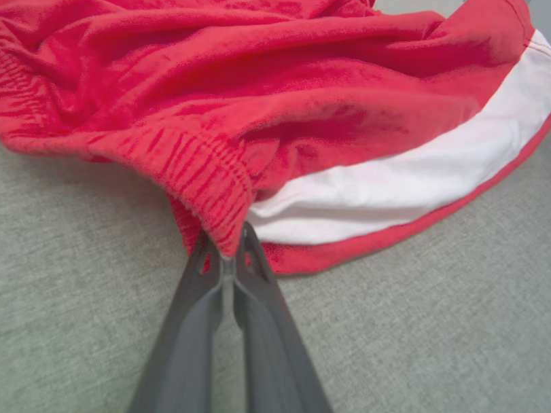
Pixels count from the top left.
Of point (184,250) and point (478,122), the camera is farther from point (478,122).
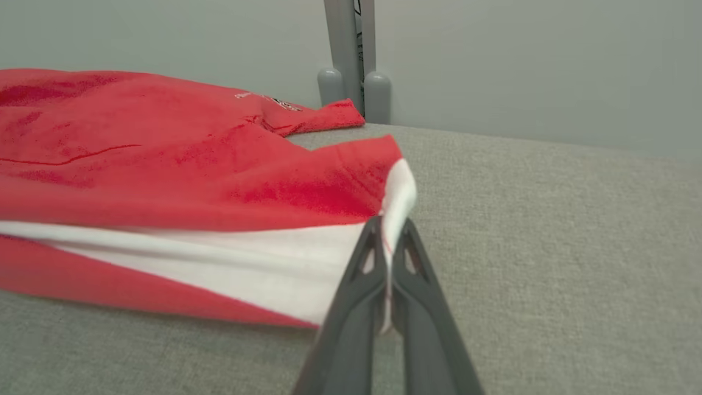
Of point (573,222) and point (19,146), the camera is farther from point (19,146).
